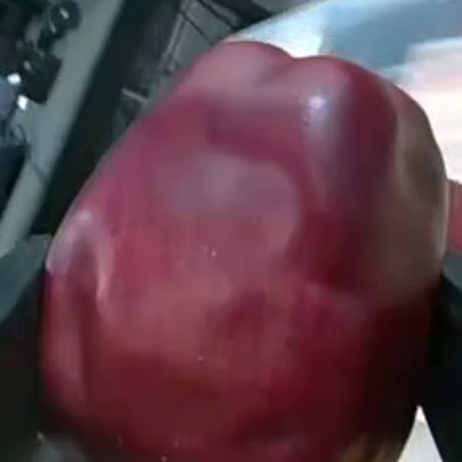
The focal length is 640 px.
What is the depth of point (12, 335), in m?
0.076
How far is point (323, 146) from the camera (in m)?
0.079
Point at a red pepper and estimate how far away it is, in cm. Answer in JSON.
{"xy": [244, 256], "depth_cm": 7.7}
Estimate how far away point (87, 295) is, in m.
0.081
